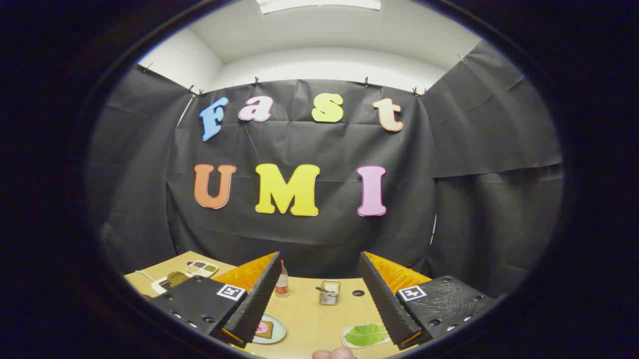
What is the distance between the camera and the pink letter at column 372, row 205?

85.5 centimeters.

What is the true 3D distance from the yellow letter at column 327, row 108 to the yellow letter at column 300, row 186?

57.7 centimeters.

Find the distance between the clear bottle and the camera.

48.5 centimeters.

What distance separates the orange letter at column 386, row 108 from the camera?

91.8 centimeters.

